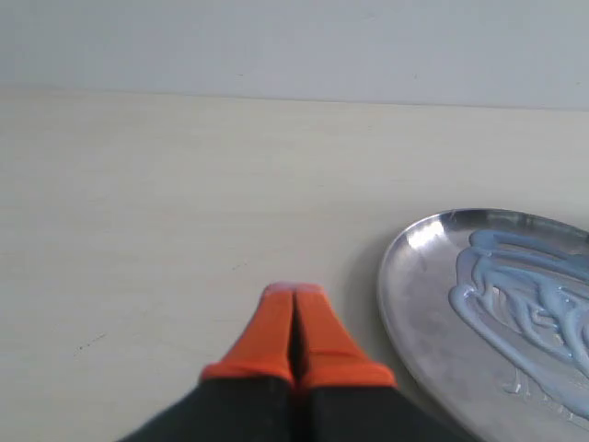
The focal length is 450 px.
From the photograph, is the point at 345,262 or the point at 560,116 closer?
the point at 345,262

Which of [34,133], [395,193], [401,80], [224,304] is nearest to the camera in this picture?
[224,304]

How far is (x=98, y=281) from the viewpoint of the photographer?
34.4cm

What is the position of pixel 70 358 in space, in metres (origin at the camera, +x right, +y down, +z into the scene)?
(-0.141, 0.100, 0.289)

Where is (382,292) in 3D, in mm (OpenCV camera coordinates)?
(66, 68, 334)

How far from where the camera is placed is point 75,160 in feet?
1.573

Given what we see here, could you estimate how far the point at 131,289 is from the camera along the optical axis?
340mm

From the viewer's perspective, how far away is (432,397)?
0.270 m

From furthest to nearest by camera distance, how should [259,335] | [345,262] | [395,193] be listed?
[395,193] > [345,262] > [259,335]

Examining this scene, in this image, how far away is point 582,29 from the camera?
0.625m

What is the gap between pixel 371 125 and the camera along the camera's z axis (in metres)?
0.604

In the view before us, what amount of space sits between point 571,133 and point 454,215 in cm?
32.4

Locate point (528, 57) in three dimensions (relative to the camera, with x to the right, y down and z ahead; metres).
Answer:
(0.331, -0.201, 0.643)

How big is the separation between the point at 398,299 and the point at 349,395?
0.283 meters

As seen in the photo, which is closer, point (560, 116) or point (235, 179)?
point (235, 179)

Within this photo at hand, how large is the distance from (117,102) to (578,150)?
23.58 inches

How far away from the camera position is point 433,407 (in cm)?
27.9

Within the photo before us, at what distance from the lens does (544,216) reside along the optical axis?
456mm

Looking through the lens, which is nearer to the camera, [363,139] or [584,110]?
[363,139]

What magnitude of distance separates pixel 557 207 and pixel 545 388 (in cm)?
23.7

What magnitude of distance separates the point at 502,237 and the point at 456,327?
0.417 feet

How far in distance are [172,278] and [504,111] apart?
54.9 centimetres

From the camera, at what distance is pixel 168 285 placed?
1.131ft
